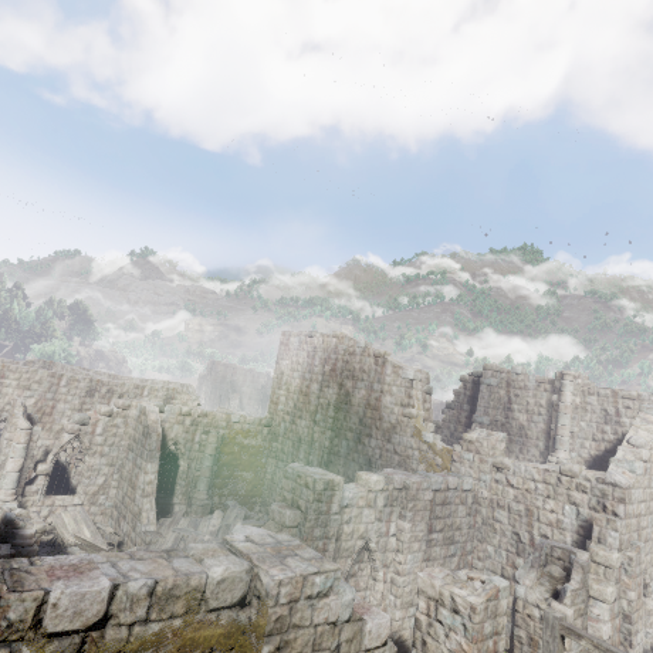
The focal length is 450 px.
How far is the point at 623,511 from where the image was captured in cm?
1709

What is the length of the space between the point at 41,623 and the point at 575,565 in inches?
527

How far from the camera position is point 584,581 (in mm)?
13400

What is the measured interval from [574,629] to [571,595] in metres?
3.62

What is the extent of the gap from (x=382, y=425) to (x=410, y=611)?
31.0 feet

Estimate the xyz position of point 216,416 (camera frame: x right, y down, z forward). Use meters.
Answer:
(-6.74, 5.41, 27.58)

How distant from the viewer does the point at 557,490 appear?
61.1ft

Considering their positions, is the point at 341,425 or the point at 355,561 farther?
the point at 341,425

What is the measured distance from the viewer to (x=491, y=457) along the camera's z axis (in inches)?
803

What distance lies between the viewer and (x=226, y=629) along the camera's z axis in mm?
5945

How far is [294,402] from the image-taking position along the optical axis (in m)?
30.2

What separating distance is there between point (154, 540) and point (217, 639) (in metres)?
16.4

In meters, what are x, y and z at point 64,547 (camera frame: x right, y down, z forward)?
(-11.30, 9.44, 19.61)

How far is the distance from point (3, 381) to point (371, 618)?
2315cm

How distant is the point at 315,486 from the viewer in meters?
13.4

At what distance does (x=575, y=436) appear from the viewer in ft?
88.6

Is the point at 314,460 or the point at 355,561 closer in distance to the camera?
the point at 355,561

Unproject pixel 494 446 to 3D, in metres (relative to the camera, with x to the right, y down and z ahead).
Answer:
(7.02, 5.03, 20.59)

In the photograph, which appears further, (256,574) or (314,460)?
(314,460)

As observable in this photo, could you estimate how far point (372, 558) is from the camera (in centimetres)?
1586

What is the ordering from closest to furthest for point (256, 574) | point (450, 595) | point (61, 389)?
1. point (256, 574)
2. point (450, 595)
3. point (61, 389)

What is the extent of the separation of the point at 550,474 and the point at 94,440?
20.6 meters

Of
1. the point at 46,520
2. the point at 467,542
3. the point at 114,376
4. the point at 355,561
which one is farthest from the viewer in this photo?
the point at 114,376
